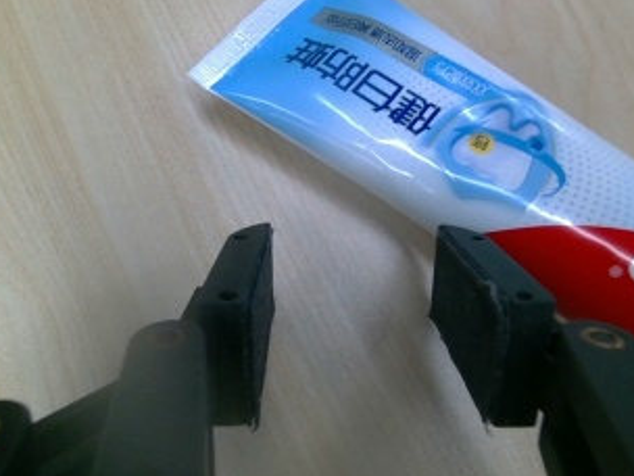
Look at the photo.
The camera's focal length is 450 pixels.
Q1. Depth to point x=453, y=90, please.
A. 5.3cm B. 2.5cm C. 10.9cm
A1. C

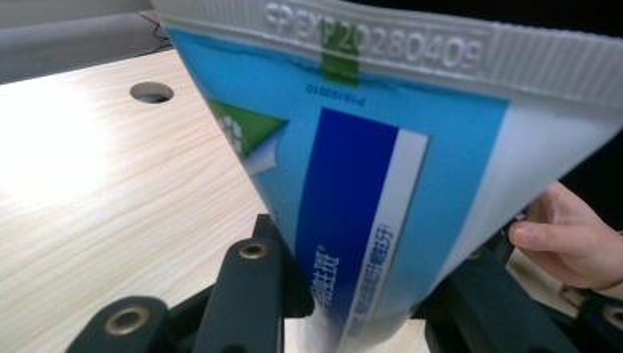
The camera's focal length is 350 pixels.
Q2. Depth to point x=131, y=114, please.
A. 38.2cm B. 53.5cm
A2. A

